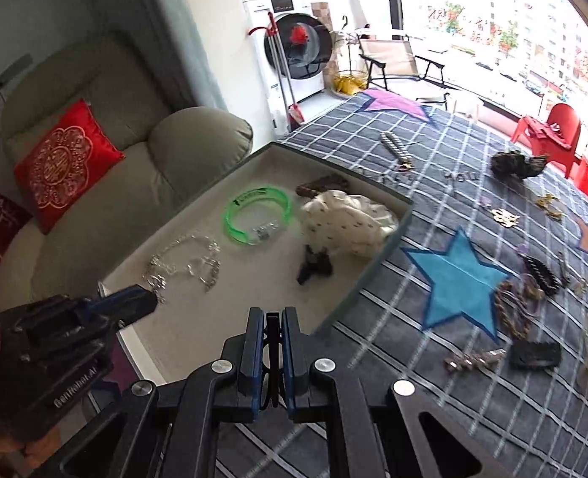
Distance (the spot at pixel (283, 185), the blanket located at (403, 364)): 24 cm
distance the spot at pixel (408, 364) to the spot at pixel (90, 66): 134 cm
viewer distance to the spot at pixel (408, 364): 18 cm
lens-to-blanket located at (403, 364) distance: 18 cm
